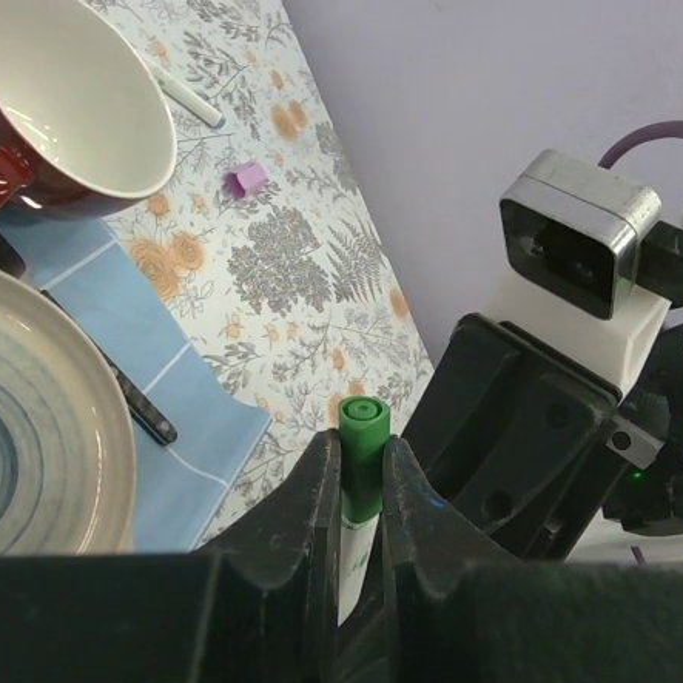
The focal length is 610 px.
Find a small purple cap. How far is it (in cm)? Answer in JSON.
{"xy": [244, 181], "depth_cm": 50.0}
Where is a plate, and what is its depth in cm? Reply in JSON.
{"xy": [11, 454], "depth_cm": 28.7}
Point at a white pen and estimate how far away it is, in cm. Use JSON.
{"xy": [179, 88], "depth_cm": 48.0}
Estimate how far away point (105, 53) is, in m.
0.33
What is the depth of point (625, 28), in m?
0.61
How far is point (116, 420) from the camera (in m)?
0.33
